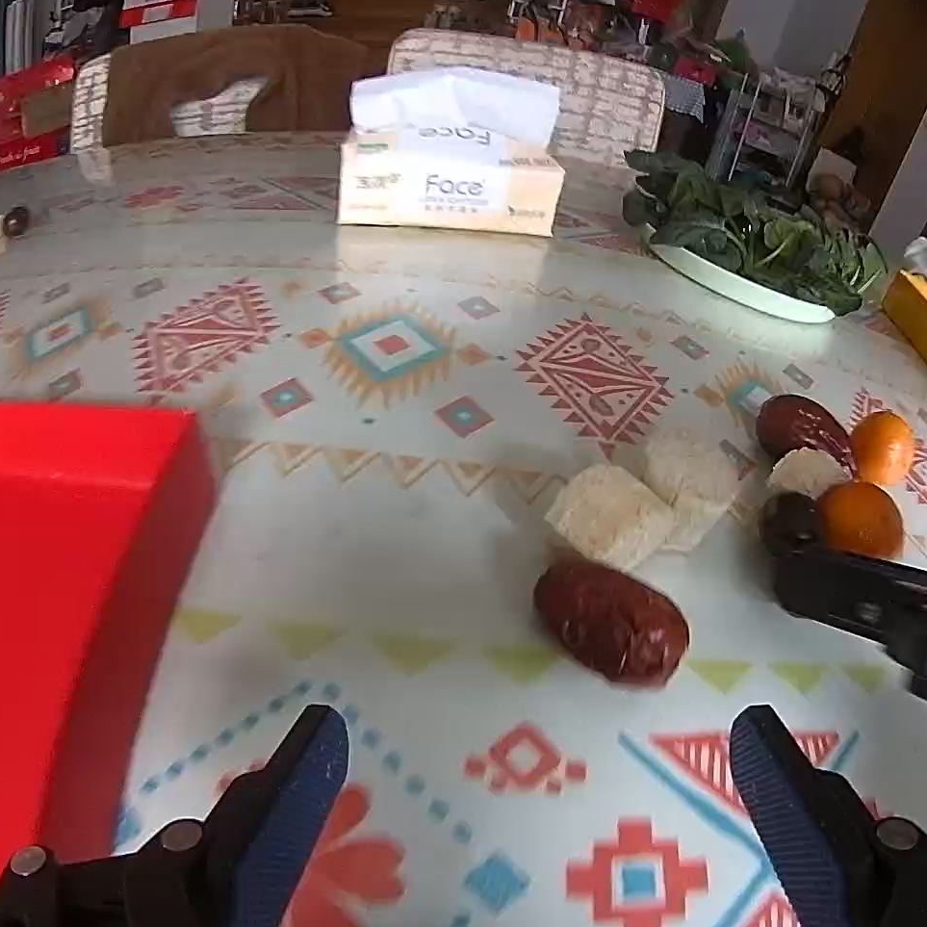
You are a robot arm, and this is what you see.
<question>If you covered the half of the photo that doesn't show the dark wrinkled fruit at 614,623, which half would stay visible, left or right?</question>
<answer>right</answer>
<question>If some code reports x(the orange at 860,518) > x(the dark wrinkled fruit at 614,623) for this photo, which way across the image, right or left, does its x-axis run?</question>
<answer>right</answer>
